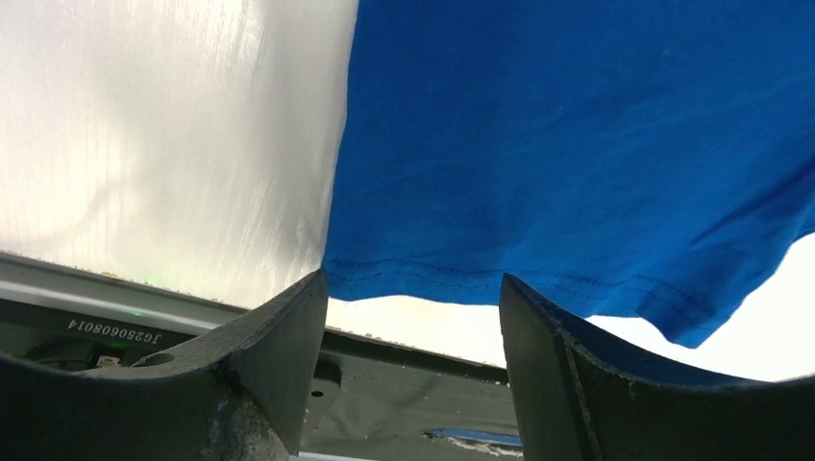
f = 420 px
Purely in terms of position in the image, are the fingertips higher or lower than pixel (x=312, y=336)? higher
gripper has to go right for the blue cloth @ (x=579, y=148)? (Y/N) Y
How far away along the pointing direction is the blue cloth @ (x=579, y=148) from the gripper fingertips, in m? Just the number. 0.022
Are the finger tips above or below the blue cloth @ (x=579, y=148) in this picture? below
